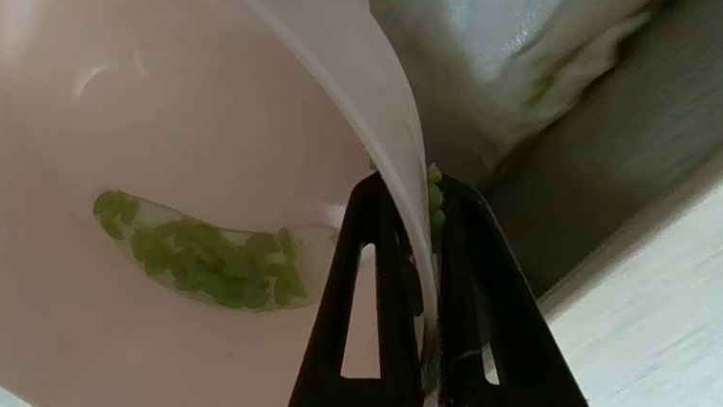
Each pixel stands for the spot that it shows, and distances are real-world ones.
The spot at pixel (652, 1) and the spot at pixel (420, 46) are 14 cm apart.
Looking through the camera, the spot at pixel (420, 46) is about 41 cm away.
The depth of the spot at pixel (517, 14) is 39 cm.
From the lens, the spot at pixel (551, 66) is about 40 cm away.
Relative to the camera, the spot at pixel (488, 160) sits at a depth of 44 cm.
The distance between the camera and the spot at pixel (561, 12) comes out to 38 cm.
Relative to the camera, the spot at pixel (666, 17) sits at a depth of 36 cm.
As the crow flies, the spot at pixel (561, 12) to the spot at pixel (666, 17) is 6 cm.
